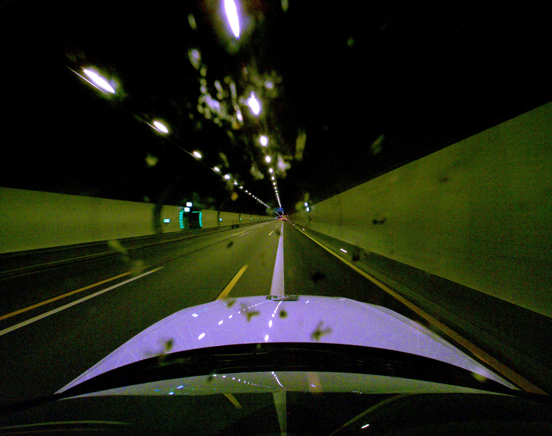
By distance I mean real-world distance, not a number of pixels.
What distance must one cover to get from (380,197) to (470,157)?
4013 mm

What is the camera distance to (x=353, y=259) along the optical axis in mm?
7089

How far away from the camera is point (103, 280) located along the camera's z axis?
16.8 ft

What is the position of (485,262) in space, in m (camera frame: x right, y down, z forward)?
(3.85, 0.84, 3.86)

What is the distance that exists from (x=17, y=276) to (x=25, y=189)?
25.4 ft

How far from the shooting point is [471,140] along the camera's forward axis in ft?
13.4

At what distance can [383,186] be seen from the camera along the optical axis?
7813mm

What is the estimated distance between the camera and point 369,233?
907 cm

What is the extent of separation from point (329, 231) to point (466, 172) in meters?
12.1

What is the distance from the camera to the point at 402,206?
6751 millimetres

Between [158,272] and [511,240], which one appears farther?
[158,272]

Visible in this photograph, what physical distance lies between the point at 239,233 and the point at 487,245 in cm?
1850

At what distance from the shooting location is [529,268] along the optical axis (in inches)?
125

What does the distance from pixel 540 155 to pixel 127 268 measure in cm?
950

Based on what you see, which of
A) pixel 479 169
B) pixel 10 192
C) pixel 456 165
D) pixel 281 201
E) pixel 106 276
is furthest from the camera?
pixel 281 201

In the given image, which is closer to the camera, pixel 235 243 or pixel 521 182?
pixel 521 182

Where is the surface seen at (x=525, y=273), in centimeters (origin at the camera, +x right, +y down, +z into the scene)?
(382, 88, 321)

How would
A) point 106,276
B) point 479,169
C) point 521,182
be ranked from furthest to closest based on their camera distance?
1. point 106,276
2. point 479,169
3. point 521,182

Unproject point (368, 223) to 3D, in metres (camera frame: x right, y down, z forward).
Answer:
(4.02, 0.29, 9.39)

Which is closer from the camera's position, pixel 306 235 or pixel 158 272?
pixel 158 272

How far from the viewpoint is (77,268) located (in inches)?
252

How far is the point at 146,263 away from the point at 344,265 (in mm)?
6675

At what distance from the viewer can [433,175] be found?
5.29 m
